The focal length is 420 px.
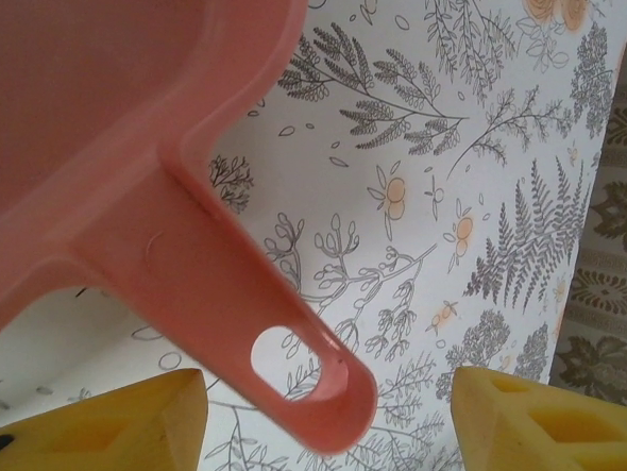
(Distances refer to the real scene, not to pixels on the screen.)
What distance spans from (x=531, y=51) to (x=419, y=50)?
9.0 centimetres

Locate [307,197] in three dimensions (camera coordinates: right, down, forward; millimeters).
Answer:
(-2, -13, 139)

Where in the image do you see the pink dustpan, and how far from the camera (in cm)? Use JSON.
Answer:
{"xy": [136, 137], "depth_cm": 9.3}

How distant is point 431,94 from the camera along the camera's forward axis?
16.6 centimetres

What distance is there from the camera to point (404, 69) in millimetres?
154

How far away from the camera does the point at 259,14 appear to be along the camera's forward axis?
0.088 m

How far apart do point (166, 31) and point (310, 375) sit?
0.403 ft

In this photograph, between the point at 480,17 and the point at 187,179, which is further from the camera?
the point at 480,17

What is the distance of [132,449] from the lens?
63mm

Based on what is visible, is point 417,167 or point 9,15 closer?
point 9,15

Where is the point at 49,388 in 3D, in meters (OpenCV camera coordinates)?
(-0.065, 0.038, 0.102)

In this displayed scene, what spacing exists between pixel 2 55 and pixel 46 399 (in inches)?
3.09

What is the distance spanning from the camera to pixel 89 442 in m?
0.070

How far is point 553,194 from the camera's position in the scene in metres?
0.259

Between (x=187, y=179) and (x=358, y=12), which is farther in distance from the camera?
(x=358, y=12)

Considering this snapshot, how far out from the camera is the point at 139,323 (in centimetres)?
11.3

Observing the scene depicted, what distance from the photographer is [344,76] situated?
0.450 ft

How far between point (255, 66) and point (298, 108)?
0.047 m
